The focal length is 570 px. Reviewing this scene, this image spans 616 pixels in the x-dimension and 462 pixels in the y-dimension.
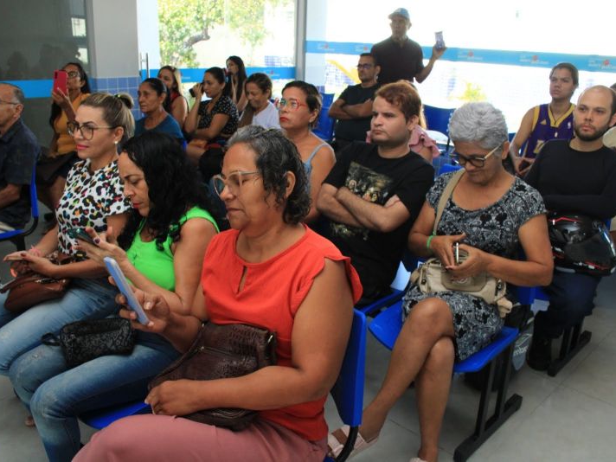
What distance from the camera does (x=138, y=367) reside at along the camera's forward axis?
1841 millimetres

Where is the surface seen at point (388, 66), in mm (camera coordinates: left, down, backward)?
(-807, -1661, -5777)

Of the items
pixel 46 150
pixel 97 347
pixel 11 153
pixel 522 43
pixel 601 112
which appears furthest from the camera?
pixel 522 43

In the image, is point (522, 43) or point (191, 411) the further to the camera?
point (522, 43)

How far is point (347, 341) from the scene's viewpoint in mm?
1516

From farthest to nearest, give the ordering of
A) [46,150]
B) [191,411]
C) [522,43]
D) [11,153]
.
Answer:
[522,43]
[46,150]
[11,153]
[191,411]

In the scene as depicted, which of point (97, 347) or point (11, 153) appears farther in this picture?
point (11, 153)

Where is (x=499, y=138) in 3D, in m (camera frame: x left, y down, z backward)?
(-0.75, -0.36, -2.23)

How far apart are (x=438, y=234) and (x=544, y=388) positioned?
1.06 m

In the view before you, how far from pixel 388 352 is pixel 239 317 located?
173 cm

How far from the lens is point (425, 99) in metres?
7.73

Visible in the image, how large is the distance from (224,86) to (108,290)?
3569 mm

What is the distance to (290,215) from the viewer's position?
164cm

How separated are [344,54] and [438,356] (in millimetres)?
7741

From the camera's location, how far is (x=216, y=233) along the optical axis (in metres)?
2.04

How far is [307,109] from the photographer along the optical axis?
3076mm

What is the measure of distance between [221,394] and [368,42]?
798 cm

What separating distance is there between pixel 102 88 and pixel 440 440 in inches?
210

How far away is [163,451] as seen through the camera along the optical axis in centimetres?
139

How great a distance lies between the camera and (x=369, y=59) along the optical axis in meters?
5.37

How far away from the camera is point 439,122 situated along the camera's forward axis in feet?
19.2

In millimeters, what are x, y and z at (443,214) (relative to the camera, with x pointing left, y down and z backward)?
(-567, -67, -2400)

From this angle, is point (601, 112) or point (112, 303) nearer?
point (112, 303)
